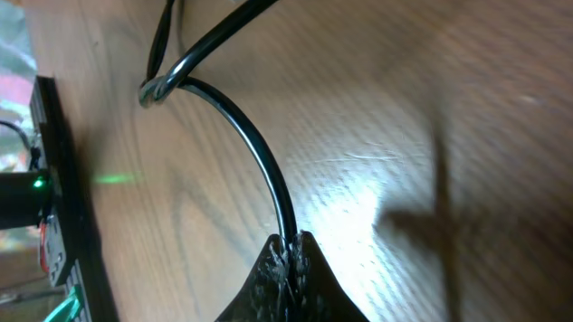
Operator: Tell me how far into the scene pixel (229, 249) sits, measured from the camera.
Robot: 16.9 cm
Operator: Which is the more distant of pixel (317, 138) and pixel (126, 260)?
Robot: pixel (126, 260)
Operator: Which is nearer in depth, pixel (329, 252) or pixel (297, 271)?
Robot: pixel (297, 271)
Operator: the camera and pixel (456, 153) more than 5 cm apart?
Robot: yes
